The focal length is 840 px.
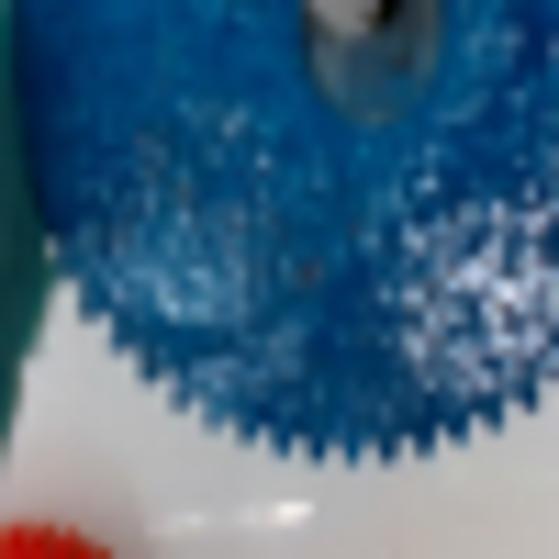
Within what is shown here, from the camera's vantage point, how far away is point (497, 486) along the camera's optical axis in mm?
332

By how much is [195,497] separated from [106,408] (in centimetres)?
5.3

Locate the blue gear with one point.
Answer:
(340, 128)

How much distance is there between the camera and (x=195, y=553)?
35.1 cm

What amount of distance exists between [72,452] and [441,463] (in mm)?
152

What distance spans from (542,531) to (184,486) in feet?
0.501

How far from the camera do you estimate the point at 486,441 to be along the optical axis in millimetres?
327

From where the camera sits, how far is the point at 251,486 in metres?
0.338

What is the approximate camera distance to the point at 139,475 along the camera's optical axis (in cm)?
34.1

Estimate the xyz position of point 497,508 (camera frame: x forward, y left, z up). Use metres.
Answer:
(0.336, -0.091, -0.096)

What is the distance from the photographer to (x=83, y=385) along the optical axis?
33.1 cm

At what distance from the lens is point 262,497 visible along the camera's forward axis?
13.36 inches

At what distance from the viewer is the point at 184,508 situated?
0.344m

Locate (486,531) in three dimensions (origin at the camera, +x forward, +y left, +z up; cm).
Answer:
(33.9, -8.7, -10.6)
